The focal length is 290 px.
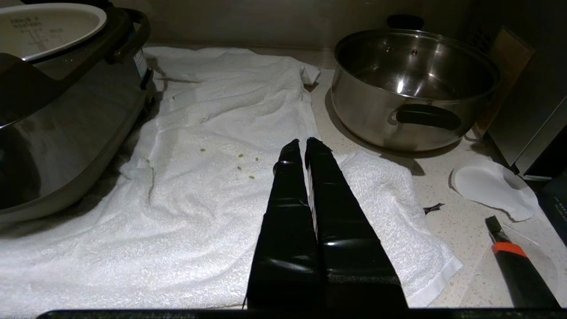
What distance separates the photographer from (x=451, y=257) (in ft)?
1.01

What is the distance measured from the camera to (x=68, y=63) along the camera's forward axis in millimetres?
315

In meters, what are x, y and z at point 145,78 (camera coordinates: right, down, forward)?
(-0.227, -0.137, 0.460)

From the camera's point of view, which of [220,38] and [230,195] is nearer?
[230,195]

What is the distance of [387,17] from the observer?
59.5cm

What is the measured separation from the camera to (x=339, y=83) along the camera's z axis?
17.52 inches

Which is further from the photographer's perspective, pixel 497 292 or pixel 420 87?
pixel 420 87

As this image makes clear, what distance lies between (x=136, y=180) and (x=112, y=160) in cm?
6.5

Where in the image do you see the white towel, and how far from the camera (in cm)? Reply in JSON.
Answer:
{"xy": [199, 186], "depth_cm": 39.3}

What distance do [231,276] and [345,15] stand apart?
0.56 metres

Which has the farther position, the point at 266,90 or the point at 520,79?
the point at 266,90

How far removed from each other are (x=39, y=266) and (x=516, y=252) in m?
0.54

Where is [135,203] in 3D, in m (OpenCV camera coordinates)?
(-0.193, 0.053, 0.367)

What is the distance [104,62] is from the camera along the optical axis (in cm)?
35.8

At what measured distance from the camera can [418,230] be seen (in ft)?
0.99

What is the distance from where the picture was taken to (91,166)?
1.143 ft

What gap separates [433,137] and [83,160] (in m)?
0.46

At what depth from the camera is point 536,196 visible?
1.271ft
